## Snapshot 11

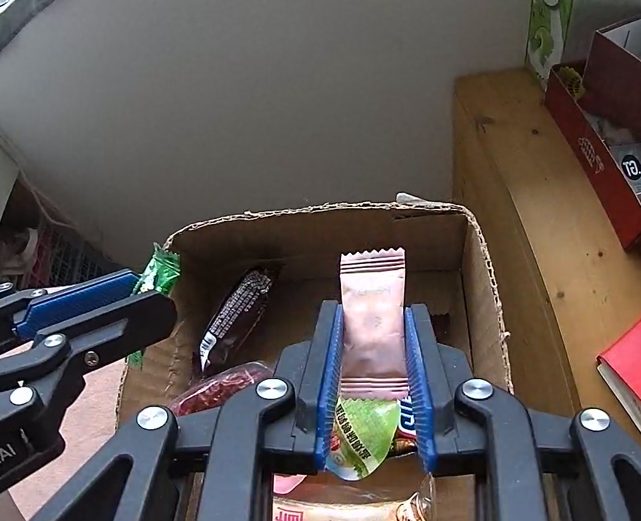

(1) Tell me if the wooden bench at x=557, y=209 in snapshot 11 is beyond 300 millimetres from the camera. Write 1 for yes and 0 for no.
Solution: 1
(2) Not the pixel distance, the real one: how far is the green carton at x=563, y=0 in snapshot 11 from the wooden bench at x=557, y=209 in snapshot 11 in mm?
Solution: 310
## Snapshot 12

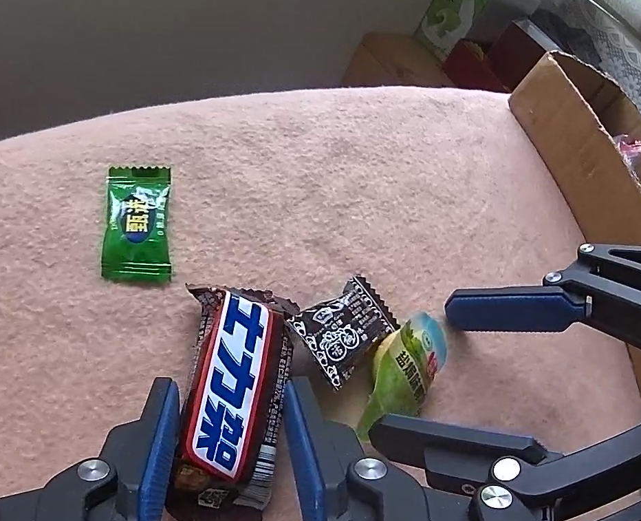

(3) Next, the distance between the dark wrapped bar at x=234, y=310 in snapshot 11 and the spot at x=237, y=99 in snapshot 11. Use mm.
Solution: 542
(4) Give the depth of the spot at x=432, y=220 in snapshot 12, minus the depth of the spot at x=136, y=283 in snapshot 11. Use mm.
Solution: 57
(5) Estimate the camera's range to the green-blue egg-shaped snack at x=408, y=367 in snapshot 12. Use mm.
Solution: 138
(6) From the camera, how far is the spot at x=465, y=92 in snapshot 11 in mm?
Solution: 606
